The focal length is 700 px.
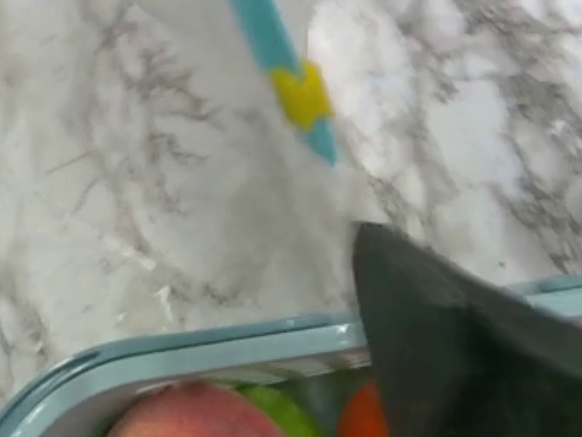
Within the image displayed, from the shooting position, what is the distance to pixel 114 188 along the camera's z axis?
39.0 cm

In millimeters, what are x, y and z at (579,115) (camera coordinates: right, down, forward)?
(146, -53, 372)

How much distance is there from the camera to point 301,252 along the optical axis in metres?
0.374

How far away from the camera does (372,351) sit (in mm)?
142

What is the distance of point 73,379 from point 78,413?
0.012 metres

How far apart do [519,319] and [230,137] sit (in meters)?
0.304

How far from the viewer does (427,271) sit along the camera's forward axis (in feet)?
0.378

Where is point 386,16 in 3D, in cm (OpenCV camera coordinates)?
(5.3, -11.3, 39.1)

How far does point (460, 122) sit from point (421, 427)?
28.2 centimetres

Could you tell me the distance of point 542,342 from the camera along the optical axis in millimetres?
88

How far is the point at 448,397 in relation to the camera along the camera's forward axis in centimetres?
10.4

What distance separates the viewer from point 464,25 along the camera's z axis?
385 mm

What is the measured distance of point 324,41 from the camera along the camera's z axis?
1.286 feet

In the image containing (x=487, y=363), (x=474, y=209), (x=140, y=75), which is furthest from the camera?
(x=140, y=75)

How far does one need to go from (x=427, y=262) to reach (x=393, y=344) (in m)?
0.018

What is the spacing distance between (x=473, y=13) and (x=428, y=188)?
101 mm

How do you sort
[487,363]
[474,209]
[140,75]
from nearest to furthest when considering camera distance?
[487,363] → [474,209] → [140,75]

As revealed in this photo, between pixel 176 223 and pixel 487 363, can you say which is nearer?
pixel 487 363

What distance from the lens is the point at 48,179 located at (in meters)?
0.395

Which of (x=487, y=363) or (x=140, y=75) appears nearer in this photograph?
(x=487, y=363)

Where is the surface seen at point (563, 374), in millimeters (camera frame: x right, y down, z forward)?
(27, 15, 75)

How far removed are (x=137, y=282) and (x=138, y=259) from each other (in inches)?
0.50
